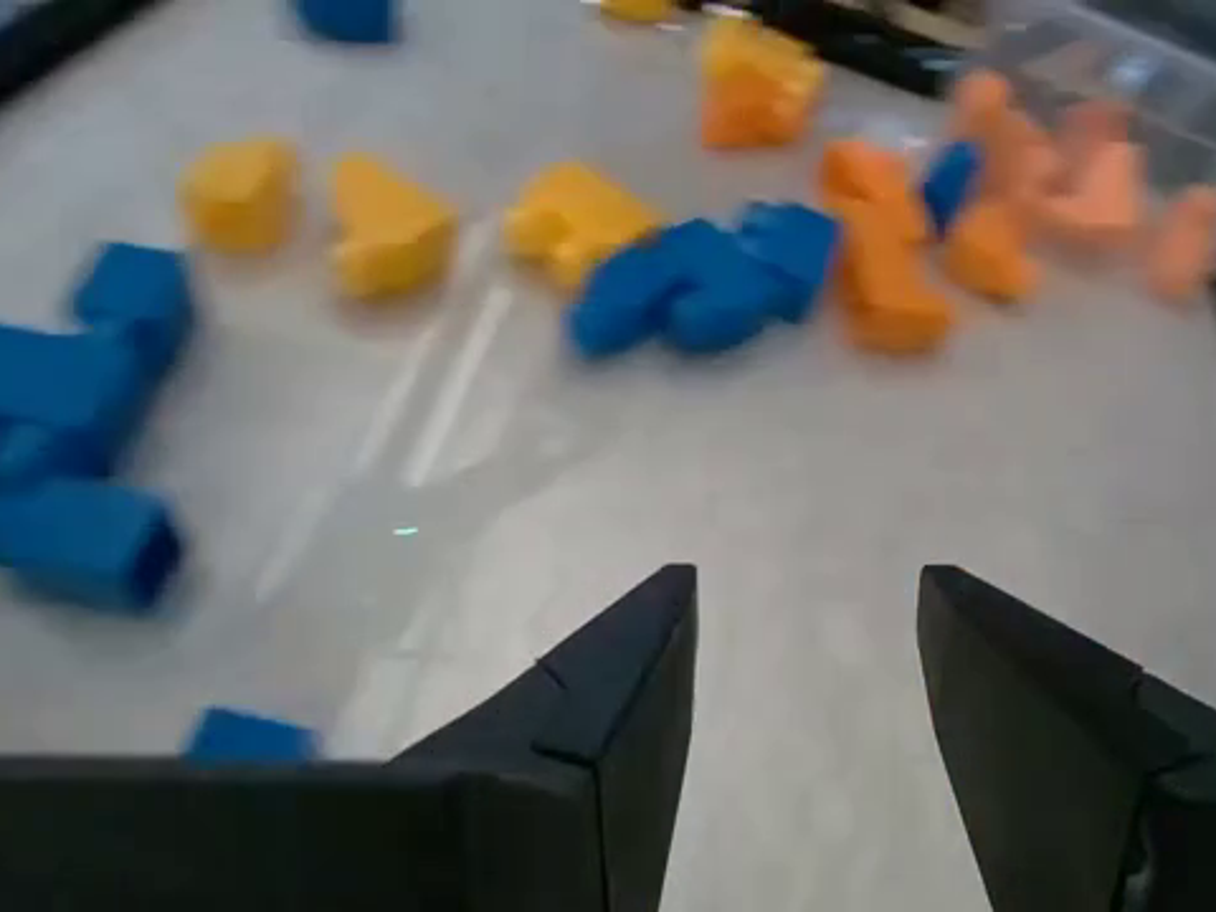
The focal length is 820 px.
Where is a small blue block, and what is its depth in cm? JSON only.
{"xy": [236, 735], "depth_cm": 23.5}
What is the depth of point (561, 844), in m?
0.051
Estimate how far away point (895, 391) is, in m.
0.447
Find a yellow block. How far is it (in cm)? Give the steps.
Position in the image: (388, 254)
Edges: (340, 226), (454, 226)
Size in the image = 454 − 340 = 114 px
Physical size ≈ 5.0 cm
Distance = focal length × physical size / size in the image = 820 × 5.0 / 114 = 36.0 cm
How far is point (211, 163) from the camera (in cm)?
36.9
